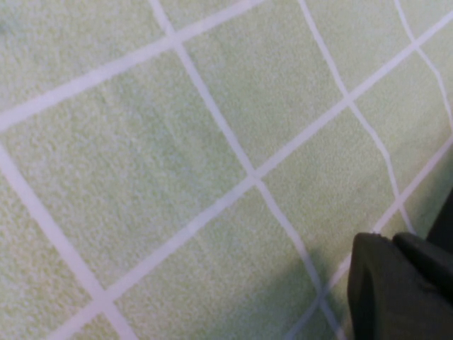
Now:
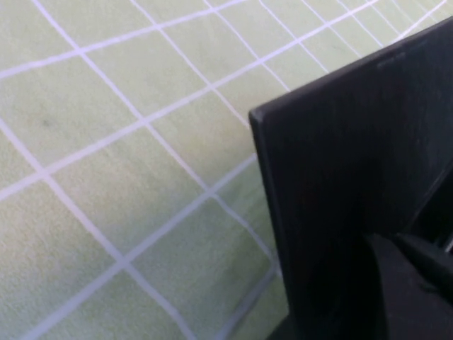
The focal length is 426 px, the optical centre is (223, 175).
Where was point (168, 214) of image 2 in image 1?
[186, 214]
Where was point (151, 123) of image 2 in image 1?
[185, 45]
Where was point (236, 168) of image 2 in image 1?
[299, 136]
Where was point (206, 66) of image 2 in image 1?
out of view
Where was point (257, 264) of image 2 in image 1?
[297, 297]
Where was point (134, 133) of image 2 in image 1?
[156, 62]
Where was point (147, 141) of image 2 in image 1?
[174, 79]
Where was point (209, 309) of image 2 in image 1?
out of view
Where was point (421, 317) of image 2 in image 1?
on the gripper
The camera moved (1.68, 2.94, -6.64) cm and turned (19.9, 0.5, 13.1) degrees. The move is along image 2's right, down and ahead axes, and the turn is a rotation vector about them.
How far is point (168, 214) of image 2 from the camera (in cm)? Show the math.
Match in image 1: (186, 214)
Lens distortion: small
Without the rotation = (186, 214) rotated by (-19.9, -0.5, -13.1) degrees = (207, 383)
Parallax in y = 383 - 214 = 169 px
Pixels from centre = 383 - 175 = 208 px
Depth = (focal length · move down - pixels from centre · move ahead) / parallax = (426 · 2.94 - 208 · (-6.64)) / 169 = (1252.44 - (-1381.12)) / 169 = 2633.56 / 169 = 15.6 cm
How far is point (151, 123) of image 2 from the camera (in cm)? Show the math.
Match in image 1: (185, 45)
Lens distortion: small
Without the rotation = (185, 45) rotated by (-19.9, -0.5, -13.1) degrees = (172, 207)
Parallax in y = 207 - 123 = 84 px
Pixels from centre = 207 - 175 = 32 px
Depth = (focal length · move down - pixels from centre · move ahead) / parallax = (426 · 2.94 - 32 · (-6.64)) / 84 = (1252.44 - (-212.48)) / 84 = 1464.92 / 84 = 17.4 cm
